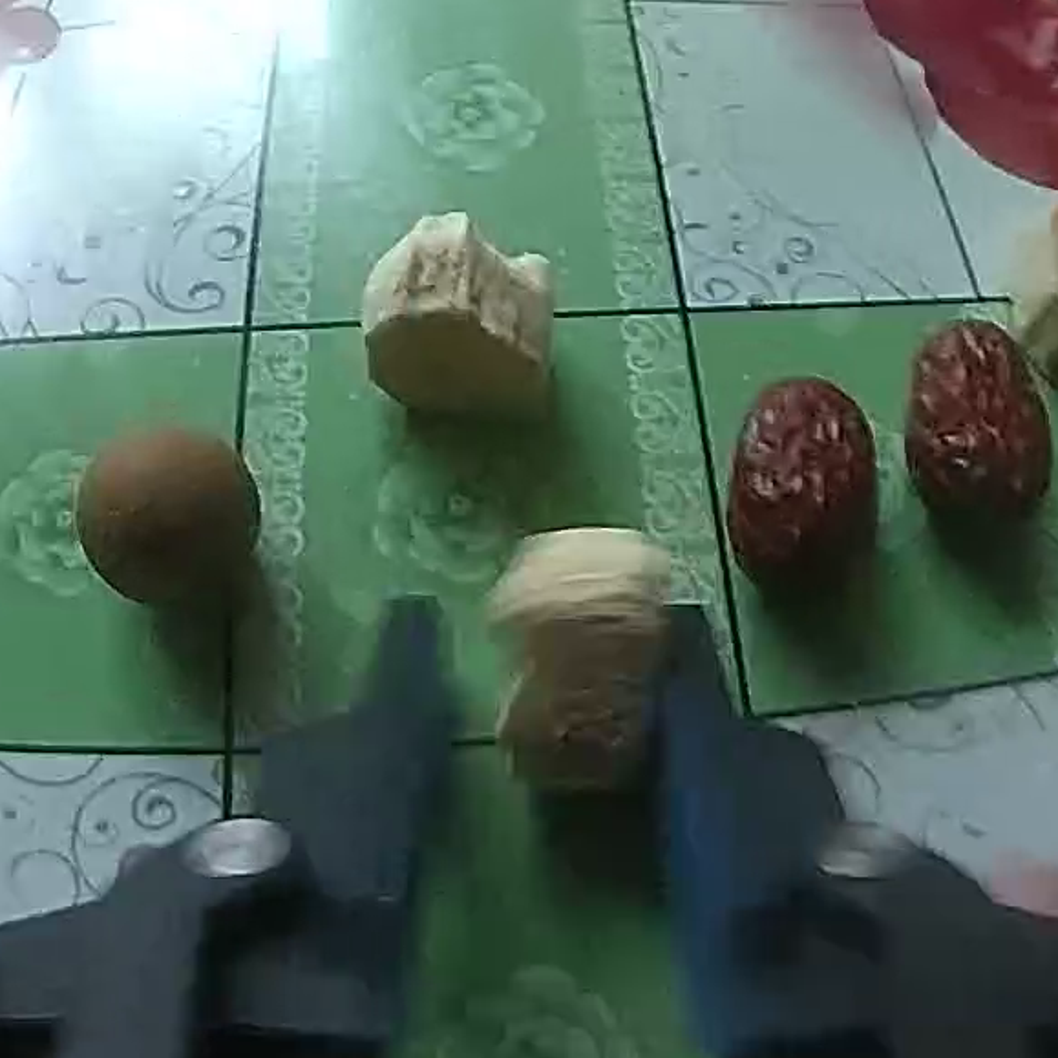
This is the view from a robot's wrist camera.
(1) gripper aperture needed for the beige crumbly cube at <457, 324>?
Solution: 23 millimeters
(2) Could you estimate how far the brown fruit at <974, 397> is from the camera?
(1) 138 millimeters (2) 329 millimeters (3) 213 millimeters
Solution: 1
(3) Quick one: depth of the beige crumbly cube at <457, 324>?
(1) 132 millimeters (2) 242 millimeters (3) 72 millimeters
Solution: 1
